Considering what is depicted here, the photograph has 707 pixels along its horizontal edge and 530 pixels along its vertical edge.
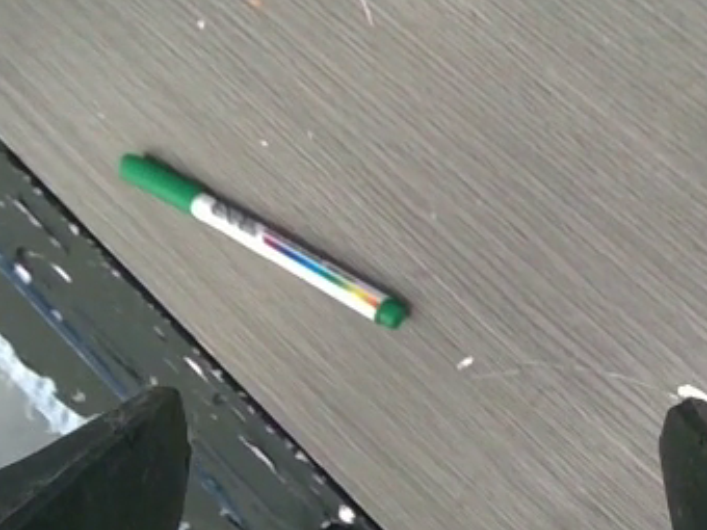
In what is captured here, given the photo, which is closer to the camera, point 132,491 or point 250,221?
point 132,491

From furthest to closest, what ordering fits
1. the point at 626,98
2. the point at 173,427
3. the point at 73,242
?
the point at 73,242 → the point at 626,98 → the point at 173,427

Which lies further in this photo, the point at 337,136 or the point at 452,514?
the point at 452,514

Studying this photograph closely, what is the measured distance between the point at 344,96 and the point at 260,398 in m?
0.144

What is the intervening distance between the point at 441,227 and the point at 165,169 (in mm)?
134

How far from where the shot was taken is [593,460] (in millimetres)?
296

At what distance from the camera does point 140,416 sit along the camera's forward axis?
133mm

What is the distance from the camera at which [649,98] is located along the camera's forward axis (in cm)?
24.7

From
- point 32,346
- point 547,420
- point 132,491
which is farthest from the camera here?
point 32,346

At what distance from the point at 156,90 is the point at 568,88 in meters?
0.179

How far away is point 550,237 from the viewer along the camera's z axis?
11.05 inches

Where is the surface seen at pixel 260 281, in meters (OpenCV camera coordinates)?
(-0.036, 0.007, 0.369)

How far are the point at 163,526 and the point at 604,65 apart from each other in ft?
0.589

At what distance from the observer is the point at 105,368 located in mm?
457

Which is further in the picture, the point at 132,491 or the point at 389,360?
the point at 389,360

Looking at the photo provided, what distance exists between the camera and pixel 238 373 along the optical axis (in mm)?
396

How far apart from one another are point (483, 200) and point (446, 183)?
1.5 centimetres

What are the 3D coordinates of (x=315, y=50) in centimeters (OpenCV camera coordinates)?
(-1.2, -7.3, 31.4)

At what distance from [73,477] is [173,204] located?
273mm

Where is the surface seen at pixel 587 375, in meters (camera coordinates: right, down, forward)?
(0.077, 0.036, 0.287)

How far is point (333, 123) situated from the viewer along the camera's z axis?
1.050ft

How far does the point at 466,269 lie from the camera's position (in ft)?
0.996

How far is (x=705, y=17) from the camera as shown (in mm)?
231
